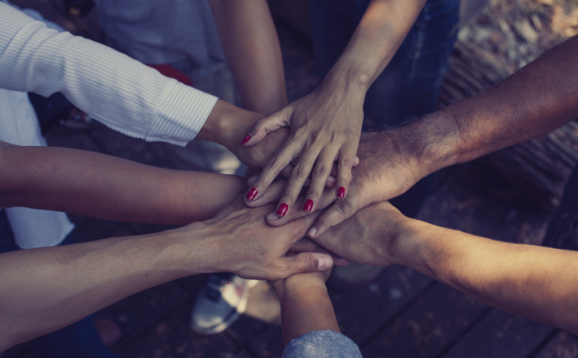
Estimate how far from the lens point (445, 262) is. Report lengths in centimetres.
Maybe 79.7cm.
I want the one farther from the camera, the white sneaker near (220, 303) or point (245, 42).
The white sneaker near (220, 303), by depth.
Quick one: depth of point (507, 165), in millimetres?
About 1477mm from the camera.
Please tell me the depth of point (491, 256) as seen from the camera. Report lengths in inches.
Its depth is about 29.5in.
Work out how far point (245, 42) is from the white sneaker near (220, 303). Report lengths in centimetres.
They're about 64.9cm apart.
